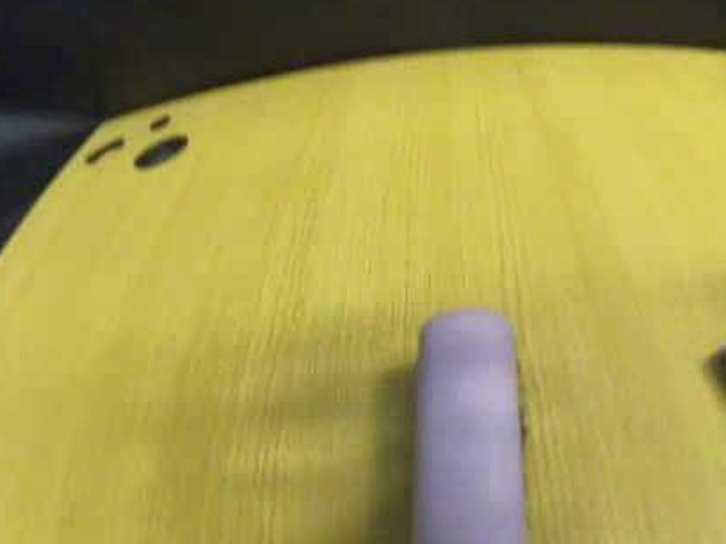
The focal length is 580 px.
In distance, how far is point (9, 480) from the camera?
0.278 meters

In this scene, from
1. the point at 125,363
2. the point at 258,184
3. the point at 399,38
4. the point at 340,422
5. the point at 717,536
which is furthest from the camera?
the point at 399,38

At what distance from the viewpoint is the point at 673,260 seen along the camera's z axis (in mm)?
277

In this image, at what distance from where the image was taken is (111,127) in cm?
61.0

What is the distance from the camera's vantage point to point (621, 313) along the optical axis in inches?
10.18

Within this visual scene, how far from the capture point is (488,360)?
0.628 feet

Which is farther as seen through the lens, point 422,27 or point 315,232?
point 422,27

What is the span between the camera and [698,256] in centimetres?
27.4

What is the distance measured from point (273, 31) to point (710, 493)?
1.776ft

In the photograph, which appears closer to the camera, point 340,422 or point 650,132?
point 340,422

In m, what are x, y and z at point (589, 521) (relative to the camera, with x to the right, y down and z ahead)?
(0.087, 0.110, 0.189)

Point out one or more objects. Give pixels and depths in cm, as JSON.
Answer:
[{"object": "yellow wooden desktop", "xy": [241, 374], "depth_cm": 28.7}, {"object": "pale lilac small broom", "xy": [472, 516], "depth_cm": 14.6}]

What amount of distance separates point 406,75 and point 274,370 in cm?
35.0

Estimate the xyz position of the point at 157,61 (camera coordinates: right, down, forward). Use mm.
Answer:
(-221, -254, 531)

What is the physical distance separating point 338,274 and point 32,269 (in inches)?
11.51

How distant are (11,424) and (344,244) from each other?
25.3 cm

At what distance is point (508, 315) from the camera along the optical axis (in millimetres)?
273

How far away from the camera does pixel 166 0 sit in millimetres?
460
